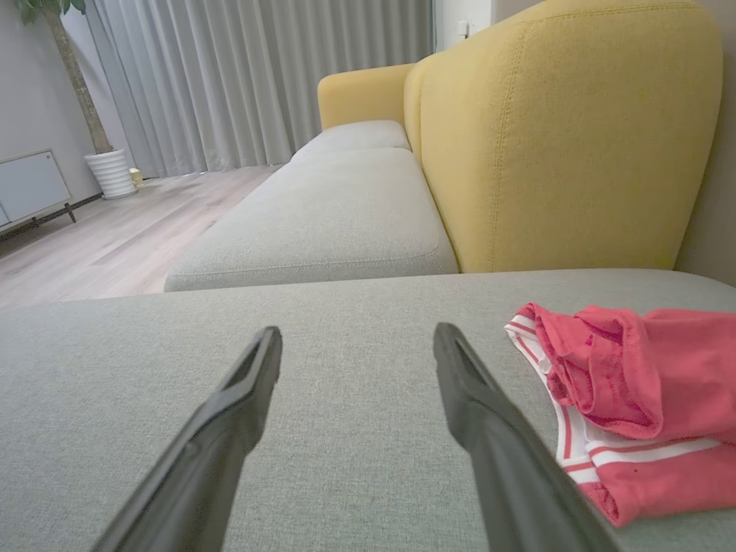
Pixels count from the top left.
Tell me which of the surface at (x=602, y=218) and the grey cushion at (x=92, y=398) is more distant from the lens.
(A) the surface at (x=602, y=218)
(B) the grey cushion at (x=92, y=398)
(A)
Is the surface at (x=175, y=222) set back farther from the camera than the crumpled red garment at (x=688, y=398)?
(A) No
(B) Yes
(B)
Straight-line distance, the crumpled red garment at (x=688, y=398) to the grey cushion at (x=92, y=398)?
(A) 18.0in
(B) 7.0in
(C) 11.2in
(A)
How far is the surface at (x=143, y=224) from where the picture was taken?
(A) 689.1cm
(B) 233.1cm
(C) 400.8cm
(B)
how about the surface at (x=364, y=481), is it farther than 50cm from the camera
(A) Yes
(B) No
(B)
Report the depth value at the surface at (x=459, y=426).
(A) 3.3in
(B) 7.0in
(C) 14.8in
(A)
